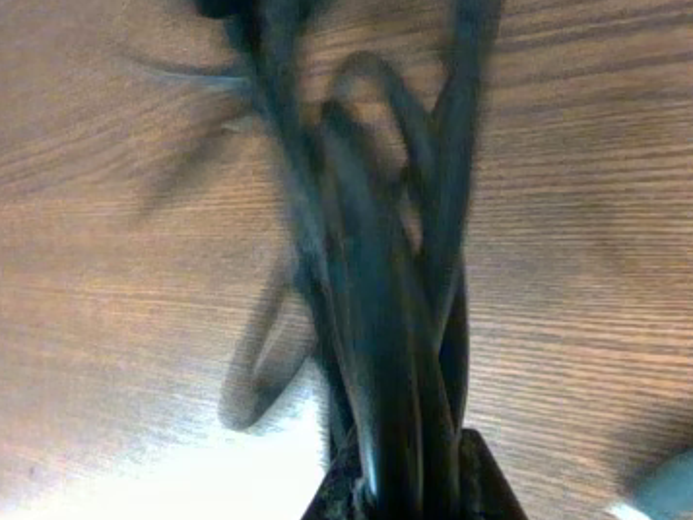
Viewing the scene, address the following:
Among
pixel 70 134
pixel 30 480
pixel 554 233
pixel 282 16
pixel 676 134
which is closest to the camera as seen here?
pixel 676 134

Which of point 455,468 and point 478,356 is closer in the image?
point 455,468

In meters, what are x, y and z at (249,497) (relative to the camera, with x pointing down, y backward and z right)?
(0.105, -0.291, -0.041)

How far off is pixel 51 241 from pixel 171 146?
0.456 feet

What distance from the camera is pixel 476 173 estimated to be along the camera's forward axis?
0.658ft

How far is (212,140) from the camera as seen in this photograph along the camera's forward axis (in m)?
0.296

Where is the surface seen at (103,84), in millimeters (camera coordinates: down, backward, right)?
(-96, -360, -130)

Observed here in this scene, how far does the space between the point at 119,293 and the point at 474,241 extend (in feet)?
0.742

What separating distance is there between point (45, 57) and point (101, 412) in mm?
217

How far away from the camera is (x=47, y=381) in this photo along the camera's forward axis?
425 mm

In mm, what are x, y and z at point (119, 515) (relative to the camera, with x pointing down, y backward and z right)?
(141, -372, -123)

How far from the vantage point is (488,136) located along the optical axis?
0.646 feet

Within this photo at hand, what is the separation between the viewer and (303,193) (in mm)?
257

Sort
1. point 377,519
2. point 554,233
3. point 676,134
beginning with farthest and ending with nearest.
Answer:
point 554,233
point 676,134
point 377,519

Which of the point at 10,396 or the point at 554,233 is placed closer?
the point at 554,233

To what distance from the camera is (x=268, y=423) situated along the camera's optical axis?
279 millimetres

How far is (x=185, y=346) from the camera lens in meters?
0.319

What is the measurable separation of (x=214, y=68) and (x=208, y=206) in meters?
0.063

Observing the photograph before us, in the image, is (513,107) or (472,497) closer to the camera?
(472,497)

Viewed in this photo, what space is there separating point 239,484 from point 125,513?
10.8 centimetres

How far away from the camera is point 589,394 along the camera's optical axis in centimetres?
17.9

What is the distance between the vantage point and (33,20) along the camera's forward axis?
0.415 meters

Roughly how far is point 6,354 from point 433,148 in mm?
377
